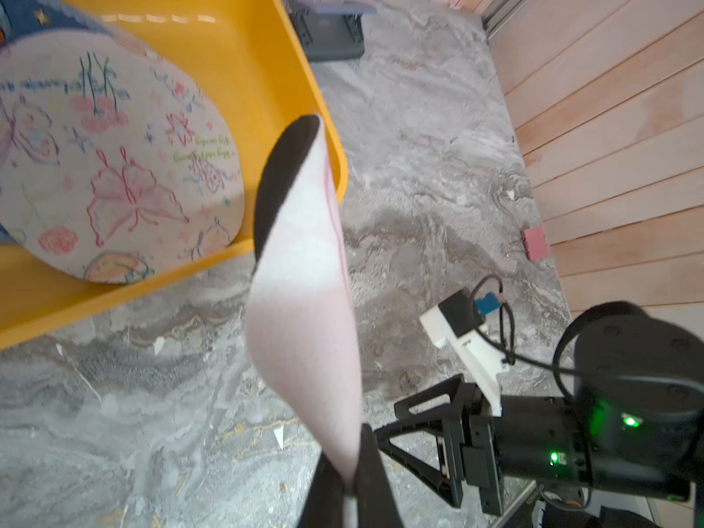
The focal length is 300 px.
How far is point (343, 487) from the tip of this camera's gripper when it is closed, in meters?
0.03

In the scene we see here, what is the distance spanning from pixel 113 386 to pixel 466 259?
16.09 inches

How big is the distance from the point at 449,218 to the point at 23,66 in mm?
435

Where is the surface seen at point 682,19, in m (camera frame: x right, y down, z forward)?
(0.445, -0.308, 0.401)

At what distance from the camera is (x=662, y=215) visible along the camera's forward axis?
0.47m

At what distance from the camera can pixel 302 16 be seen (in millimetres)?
339

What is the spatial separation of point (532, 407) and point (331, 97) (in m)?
0.36

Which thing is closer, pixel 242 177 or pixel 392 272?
pixel 242 177

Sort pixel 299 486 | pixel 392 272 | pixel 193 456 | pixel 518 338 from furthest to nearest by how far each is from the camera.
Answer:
1. pixel 518 338
2. pixel 392 272
3. pixel 299 486
4. pixel 193 456

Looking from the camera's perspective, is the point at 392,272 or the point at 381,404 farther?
the point at 392,272

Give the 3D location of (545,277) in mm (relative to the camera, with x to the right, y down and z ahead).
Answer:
(335, 23, 510)

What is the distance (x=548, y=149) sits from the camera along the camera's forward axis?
571 mm

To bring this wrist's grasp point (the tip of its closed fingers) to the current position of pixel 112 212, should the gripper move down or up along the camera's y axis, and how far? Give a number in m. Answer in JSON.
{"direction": "up", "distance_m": 0.087}

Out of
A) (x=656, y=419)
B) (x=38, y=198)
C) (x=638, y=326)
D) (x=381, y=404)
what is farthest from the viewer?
(x=381, y=404)

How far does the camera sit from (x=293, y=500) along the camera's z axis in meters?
0.27

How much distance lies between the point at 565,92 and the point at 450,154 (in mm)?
276

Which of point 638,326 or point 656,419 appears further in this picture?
point 638,326

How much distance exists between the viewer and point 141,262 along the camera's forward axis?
8.69 inches

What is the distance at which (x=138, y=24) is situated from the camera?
0.27 m

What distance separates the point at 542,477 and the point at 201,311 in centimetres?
29.0

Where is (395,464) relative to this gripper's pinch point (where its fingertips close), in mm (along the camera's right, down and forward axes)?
(47, 153, 226)

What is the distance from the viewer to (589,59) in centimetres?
48.6

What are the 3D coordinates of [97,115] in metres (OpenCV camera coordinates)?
(-0.197, -0.107, 0.229)

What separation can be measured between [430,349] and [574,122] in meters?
0.47

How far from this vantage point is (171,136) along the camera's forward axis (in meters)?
0.26

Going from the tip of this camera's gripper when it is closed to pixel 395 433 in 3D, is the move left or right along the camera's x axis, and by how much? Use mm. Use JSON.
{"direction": "right", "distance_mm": 38}

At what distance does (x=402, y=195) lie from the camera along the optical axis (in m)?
0.39
